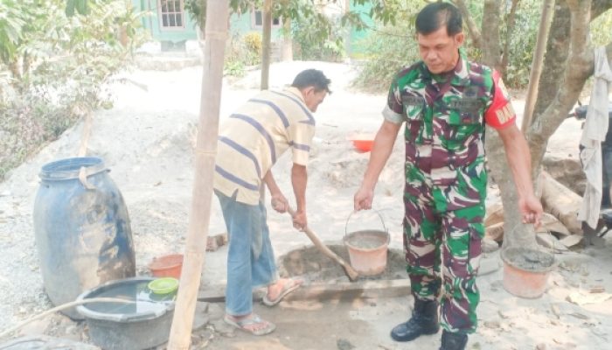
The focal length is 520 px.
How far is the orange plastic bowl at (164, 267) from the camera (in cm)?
360.0
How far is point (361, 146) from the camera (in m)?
6.77
